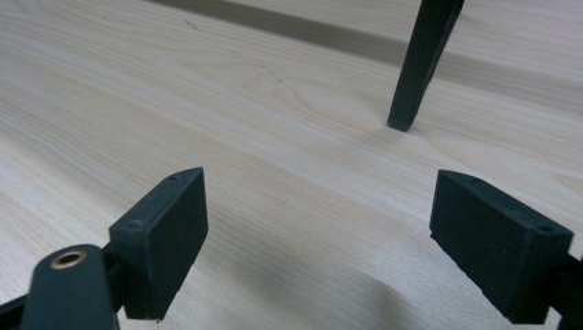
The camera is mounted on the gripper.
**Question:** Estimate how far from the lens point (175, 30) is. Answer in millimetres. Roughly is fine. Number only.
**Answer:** 300

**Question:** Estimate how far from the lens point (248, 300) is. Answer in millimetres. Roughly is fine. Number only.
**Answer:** 122

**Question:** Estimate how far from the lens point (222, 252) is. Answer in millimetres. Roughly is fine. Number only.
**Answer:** 137

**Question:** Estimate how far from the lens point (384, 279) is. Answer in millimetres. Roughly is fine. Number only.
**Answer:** 127

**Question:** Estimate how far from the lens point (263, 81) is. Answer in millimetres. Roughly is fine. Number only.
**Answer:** 233

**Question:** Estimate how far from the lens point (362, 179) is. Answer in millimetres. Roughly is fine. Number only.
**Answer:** 164

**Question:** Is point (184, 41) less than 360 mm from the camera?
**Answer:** Yes

